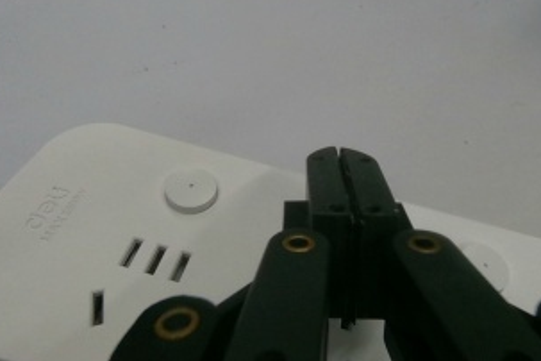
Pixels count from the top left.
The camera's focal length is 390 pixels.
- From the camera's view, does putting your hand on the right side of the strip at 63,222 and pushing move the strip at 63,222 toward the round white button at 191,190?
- no
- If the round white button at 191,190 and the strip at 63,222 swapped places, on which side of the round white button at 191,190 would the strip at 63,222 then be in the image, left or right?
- right
